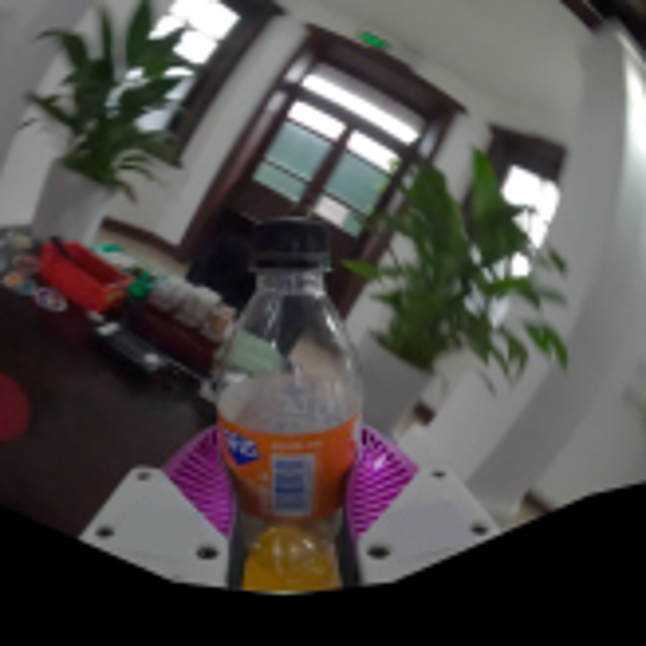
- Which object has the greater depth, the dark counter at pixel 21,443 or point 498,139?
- Farther: point 498,139
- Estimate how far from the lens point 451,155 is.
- About 9.7 ft.
